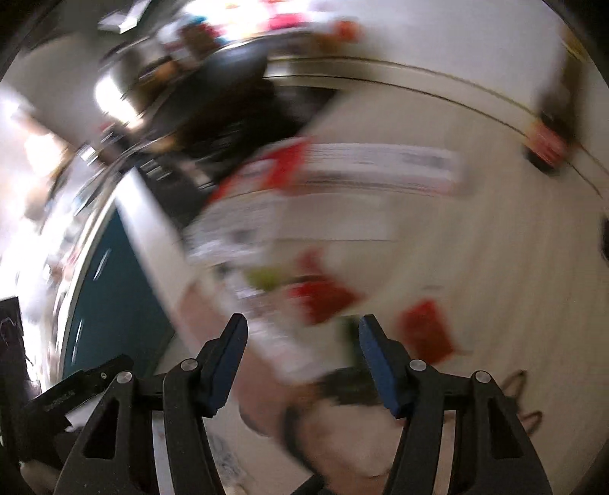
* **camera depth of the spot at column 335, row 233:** 0.275 meters
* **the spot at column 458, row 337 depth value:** 0.194 meters
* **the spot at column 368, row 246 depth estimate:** 0.256 meters
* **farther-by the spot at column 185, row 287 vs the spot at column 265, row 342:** 0.079 meters
